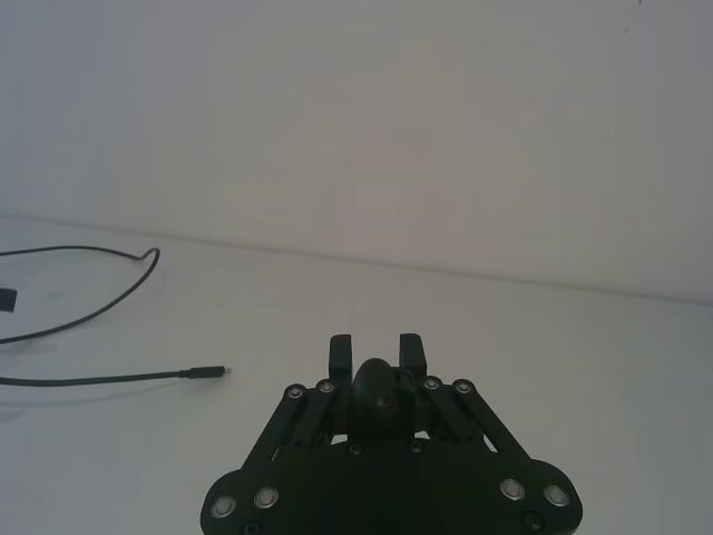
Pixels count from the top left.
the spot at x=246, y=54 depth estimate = 56 cm
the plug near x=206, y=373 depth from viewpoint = 39 cm
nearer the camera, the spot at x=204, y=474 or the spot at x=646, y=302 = The spot at x=204, y=474
